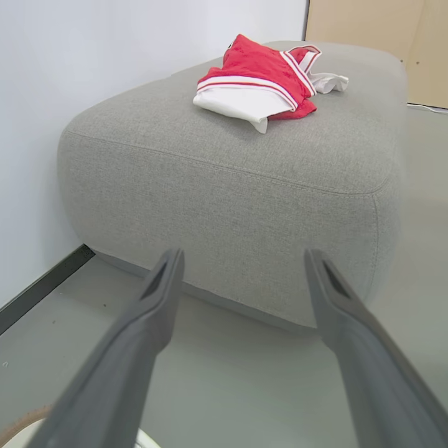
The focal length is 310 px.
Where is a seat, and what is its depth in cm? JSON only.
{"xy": [238, 180], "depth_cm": 37.9}
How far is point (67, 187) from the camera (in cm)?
50.4
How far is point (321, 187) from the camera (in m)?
0.36
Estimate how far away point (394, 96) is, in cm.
62.2
